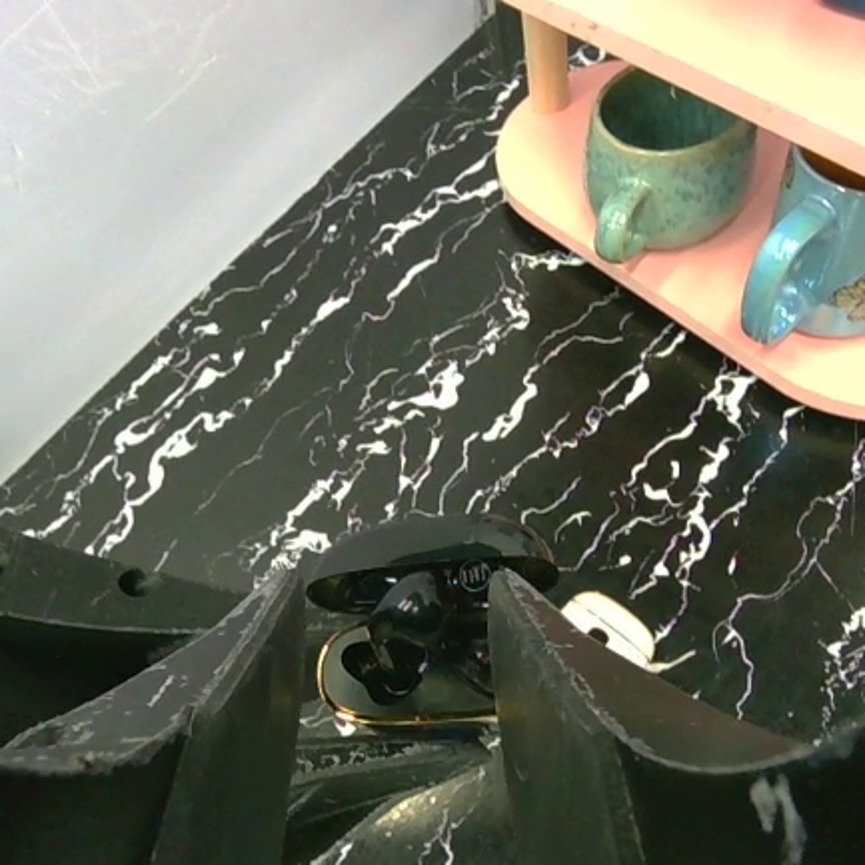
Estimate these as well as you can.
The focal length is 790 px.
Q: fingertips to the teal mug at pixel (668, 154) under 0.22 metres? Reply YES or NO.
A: NO
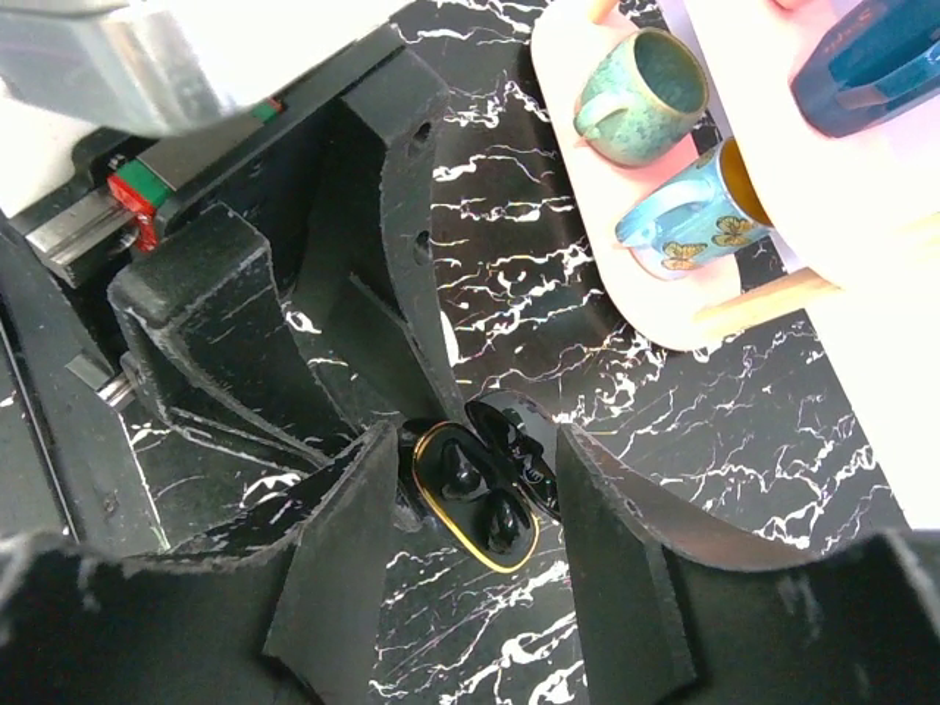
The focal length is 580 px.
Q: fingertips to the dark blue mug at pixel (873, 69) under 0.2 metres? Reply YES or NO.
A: NO
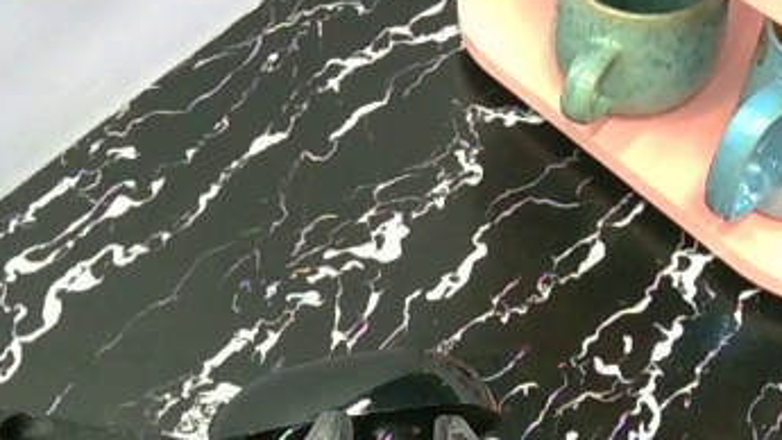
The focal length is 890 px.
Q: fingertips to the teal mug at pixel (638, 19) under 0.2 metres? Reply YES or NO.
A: NO
